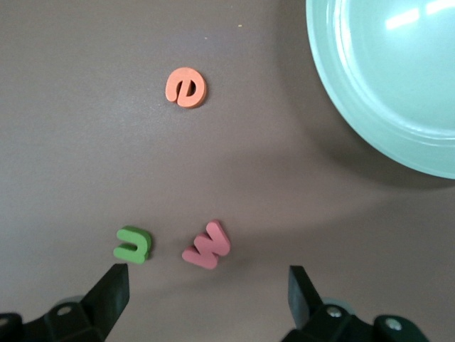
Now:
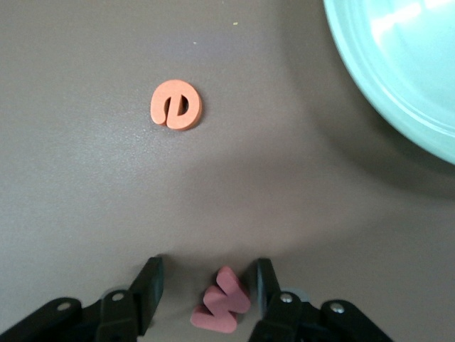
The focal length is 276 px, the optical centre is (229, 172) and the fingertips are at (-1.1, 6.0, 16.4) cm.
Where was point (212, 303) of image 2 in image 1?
[200, 245]
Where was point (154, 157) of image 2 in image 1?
[165, 127]
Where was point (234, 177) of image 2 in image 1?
[227, 149]
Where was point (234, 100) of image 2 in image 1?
[233, 88]
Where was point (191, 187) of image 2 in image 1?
[192, 153]
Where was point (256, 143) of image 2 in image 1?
[246, 125]
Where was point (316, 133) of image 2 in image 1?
[294, 122]
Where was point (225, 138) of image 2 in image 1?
[222, 118]
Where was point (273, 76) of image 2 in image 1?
[265, 72]
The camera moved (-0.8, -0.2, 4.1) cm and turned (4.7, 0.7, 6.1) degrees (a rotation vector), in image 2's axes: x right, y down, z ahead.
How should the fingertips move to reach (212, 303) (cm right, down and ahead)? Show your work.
In image 1: (200, 245)
Lens distortion: small
Without the rotation = (200, 245) rotated by (-4.7, -0.7, -6.1) degrees = (205, 273)
Parallax in y = 273 − 303 = -30 px
Pixels from centre = 273 − 172 = 101 px
Depth = (focal length × move down − pixels from centre × move ahead) ÷ parallax = (276 × (-0.2) − 101 × 4.1) ÷ (-30) = (-55.2 − 414.1) ÷ (-30) = -469.3 ÷ (-30) = 15.6 cm
Right of the camera = (x − centre x) × depth ÷ focal length = (212 − 229) × 15.6 ÷ 276 = -1.0 cm
Down from the camera = (y − centre y) × depth ÷ focal length = (303 − 172) × 15.6 ÷ 276 = 7.4 cm
Offset = (right, down, depth) − fingertips = (-1.0, 7.4, 15.6) − (-1.1, 6.0, 16.4) = (0.1, 1.4, -0.8) cm
Between the fingers? maybe
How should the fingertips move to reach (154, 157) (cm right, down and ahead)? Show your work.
In image 1: (165, 127)
Lens distortion: small
Without the rotation = (165, 127) rotated by (-4.7, -0.7, -6.1) degrees = (159, 157)
Parallax in x = 159 − 154 = 5 px, too small to triangulate
Depth by eye ≈ 15.3 cm
Right of the camera = (x − centre x) × depth ÷ focal length = (154 − 229) × 15.3 ÷ 276 = -4.2 cm
Down from the camera = (y − centre y) × depth ÷ focal length = (157 − 172) × 15.3 ÷ 276 = -0.8 cm
Offset = (right, down, depth) − fingertips = (-4.2, -0.8, 15.3) − (-1.1, 6.0, 16.4) = (-3.1, -6.8, -1.1) cm
Between the fingers? no
